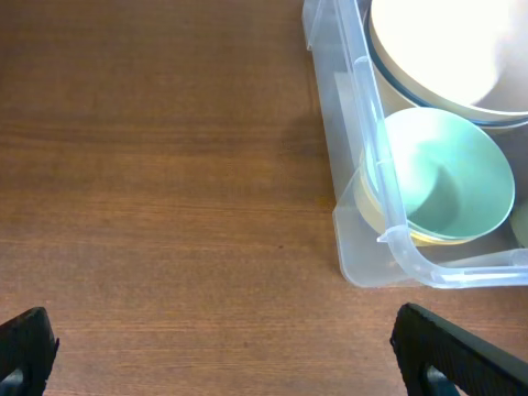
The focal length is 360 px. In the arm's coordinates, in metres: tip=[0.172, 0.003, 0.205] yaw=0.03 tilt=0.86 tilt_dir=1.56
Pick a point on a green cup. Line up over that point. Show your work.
Green cup: pixel (452, 166)
Spot straight below the gripper: (213, 343)
Error right in the picture ≈ 0.218 m
Error up in the picture ≈ 0.153 m
Picture right, in the arm's axes = (cos(yaw), sin(yaw)) = (cos(0.03), sin(0.03)) = (1.000, 0.030)
Picture up, in the arm's axes = (-sin(yaw), cos(yaw)) = (-0.030, 1.000)
Move = error right × picture right + error up × picture up = 0.218 × (1.000, 0.030) + 0.153 × (-0.030, 1.000) = (0.213, 0.160) m
New position = tip + move = (0.172, 0.003) + (0.213, 0.160) = (0.385, 0.163) m
Distance to move = √(0.213² + 0.160²) = 0.266 m
Lined up to begin with (within 0.02 m)? 0.266 ≥ 0.02, so no
